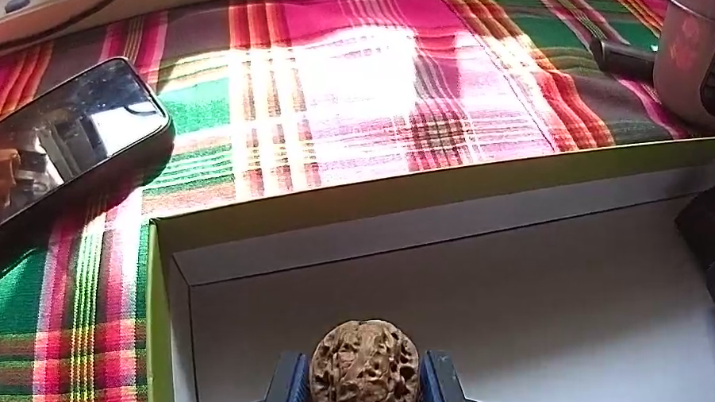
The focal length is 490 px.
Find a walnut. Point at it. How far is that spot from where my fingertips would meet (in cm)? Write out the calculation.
Where the fingertips would meet: pixel (360, 367), depth ≈ 13.1 cm
Walnut: pixel (363, 373), depth ≈ 10.2 cm
Forward = object depth − fingertip depth = 10.2 − 13.1 = -2.9 cm
Right of the fingertips ≈ 0.1 cm
Down from the fingertips ≈ -0.7 cm
Straight-line distance = √(forward² + right² + down²) = √((-2.9)² + 0.1² + (-0.7)²) = 3.0 cm
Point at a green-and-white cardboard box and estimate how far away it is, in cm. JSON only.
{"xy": [558, 283], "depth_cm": 14.8}
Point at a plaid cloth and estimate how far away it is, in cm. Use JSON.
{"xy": [434, 46], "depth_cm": 22.5}
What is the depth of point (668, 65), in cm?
18.7
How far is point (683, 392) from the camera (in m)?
0.128
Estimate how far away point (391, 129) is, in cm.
18.7
